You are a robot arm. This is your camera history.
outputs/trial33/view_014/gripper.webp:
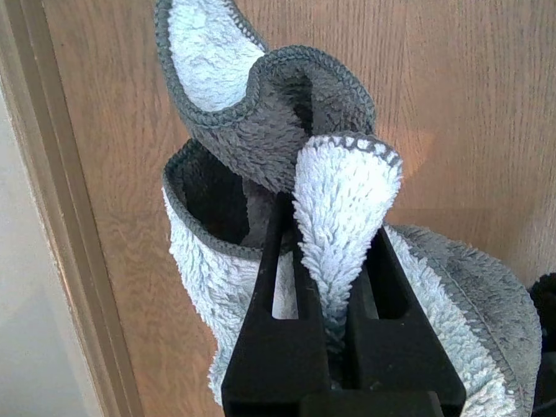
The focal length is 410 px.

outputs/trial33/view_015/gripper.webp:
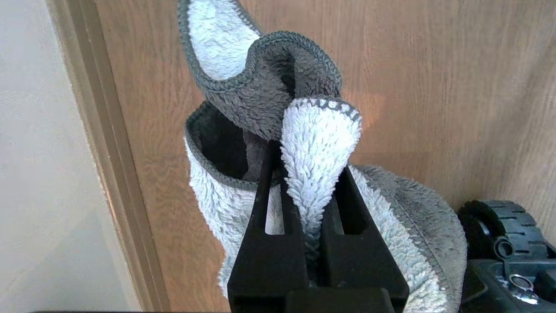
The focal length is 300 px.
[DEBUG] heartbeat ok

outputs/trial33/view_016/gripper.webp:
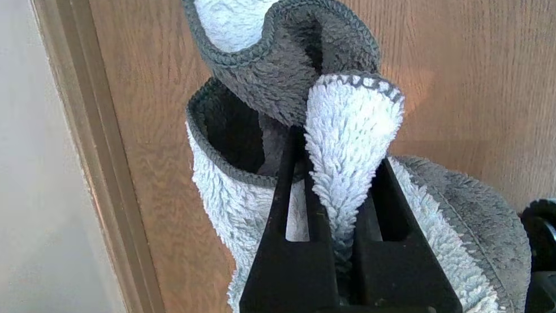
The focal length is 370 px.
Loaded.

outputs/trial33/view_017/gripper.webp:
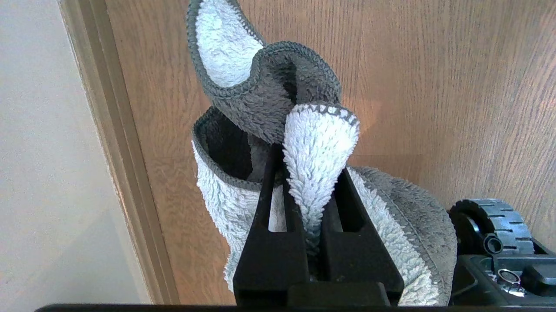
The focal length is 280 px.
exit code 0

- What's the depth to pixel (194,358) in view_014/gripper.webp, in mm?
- 598 millimeters
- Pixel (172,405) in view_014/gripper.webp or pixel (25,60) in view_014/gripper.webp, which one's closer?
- pixel (25,60) in view_014/gripper.webp
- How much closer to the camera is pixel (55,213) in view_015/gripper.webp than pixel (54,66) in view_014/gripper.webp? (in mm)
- 74 millimeters
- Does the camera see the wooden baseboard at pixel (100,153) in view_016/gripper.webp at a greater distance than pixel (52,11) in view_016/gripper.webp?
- yep
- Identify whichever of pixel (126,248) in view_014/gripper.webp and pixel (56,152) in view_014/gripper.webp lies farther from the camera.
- pixel (126,248) in view_014/gripper.webp
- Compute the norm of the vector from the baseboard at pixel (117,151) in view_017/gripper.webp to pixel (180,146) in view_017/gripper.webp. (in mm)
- 97 millimeters
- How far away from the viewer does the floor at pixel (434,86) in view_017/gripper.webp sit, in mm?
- 446 millimeters
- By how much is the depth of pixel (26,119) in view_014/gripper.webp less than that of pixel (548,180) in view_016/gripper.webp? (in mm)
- 106 millimeters
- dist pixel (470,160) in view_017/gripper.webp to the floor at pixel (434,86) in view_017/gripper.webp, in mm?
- 156 millimeters
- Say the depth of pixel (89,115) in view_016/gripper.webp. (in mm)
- 435 millimeters
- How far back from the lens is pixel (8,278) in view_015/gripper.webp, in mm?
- 298 millimeters
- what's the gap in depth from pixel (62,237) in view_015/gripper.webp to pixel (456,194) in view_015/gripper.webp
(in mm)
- 164 millimeters
